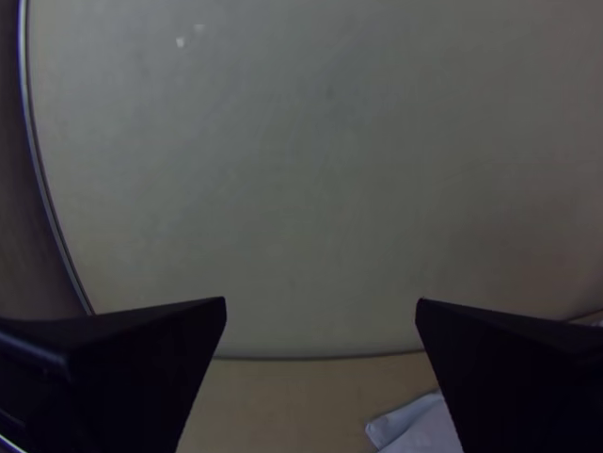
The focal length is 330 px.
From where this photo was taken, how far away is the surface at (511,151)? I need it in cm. 36.4
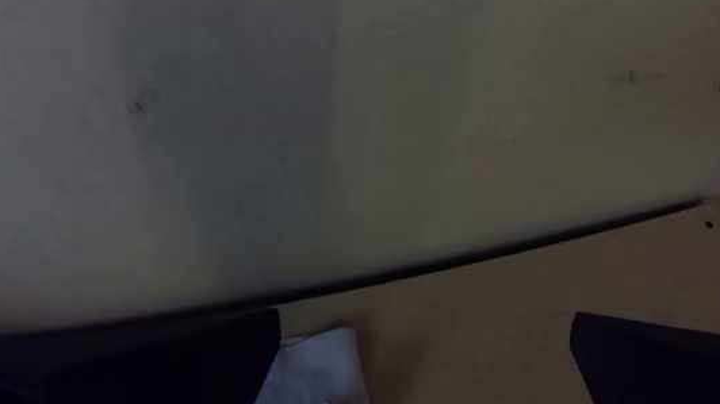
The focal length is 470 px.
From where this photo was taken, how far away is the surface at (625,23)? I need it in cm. 19.3
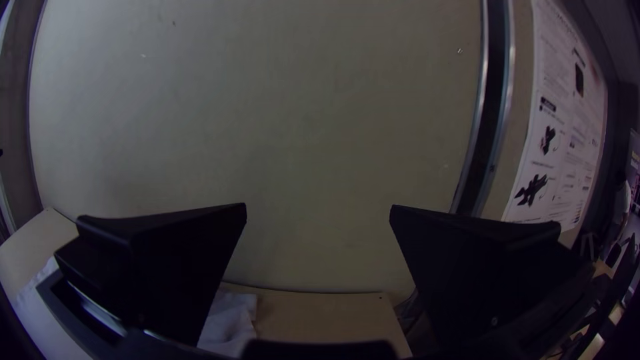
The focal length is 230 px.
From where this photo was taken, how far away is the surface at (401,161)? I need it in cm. 43.5
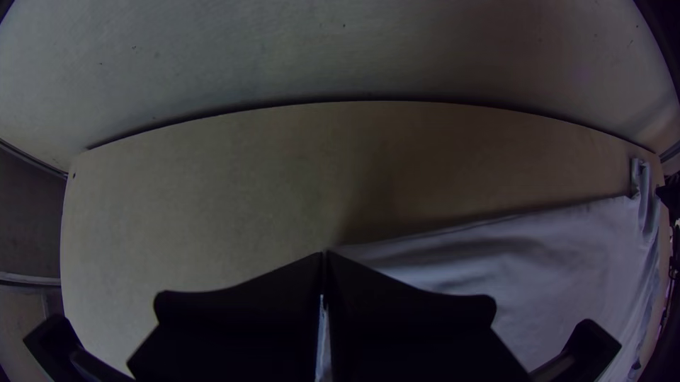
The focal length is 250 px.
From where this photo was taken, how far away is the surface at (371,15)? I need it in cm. 10.7
